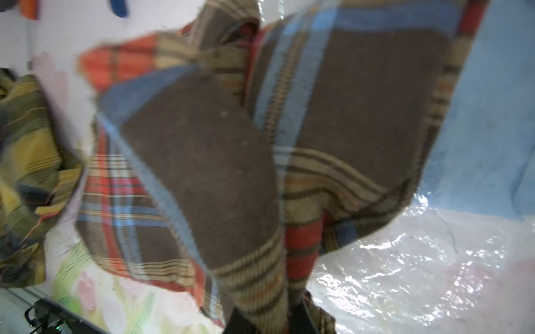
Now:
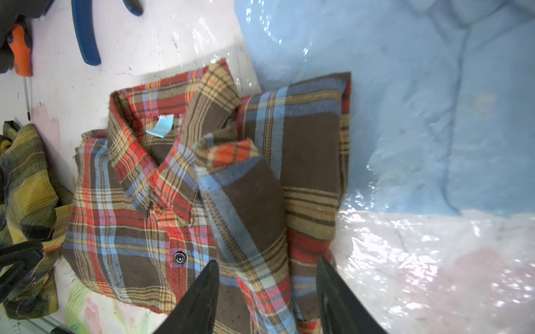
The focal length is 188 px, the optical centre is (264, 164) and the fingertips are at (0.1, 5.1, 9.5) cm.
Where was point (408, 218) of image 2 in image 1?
[465, 218]
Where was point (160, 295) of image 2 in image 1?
[180, 269]
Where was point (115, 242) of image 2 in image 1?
[132, 212]
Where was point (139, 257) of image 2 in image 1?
[159, 228]
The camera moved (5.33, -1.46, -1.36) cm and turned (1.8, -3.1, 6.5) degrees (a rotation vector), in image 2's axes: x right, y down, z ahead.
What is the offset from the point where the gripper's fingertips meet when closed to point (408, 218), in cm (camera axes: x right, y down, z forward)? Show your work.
Same point in image 1: (465, 218)
Lens distortion: small
With the camera's turn undone = (465, 218) rotated by (-1.8, 3.1, -6.5) degrees = (496, 203)
Disparity in x = 496 - 408 = 88 px
Pixels from centre = 496 - 264 = 232 px
Depth = (focal length * move right - pixels from centre * move ahead) / disparity = (188 * 5.33 - 232 * (-1.36)) / 88 = (1002.04 - (-315.52)) / 88 = 1317.56 / 88 = 15.0 cm
Right of the camera ≈ 11.5 cm
Down from the camera ≈ 4.1 cm
From the fingertips = (right, down, depth) - fingertips = (11.5, 4.1, 15.0) - (0.1, 5.1, 9.5) = (11.4, -1.0, 5.5) cm
If I closed now, would that point be between the fingertips? no
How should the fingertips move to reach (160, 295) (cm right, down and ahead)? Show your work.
Same point in image 1: (180, 269)
Lens distortion: small
With the camera's turn undone = (180, 269) rotated by (-1.8, 3.1, -6.5) degrees = (203, 283)
Disparity in x = 203 - 160 = 43 px
Pixels from centre = 203 - 264 = -61 px
Depth = (focal length * move right - pixels from centre * move ahead) / disparity = (188 * 5.33 - (-61) * (-1.36)) / 43 = (1002.04 - 82.96) / 43 = 919.08 / 43 = 21.4 cm
Right of the camera ≈ -11.9 cm
Down from the camera ≈ 14.0 cm
From the fingertips = (right, down, depth) - fingertips = (-11.9, 14.0, 21.4) - (0.1, 5.1, 9.5) = (-12.0, 8.9, 11.9) cm
If I closed now, would that point be between the fingertips? no
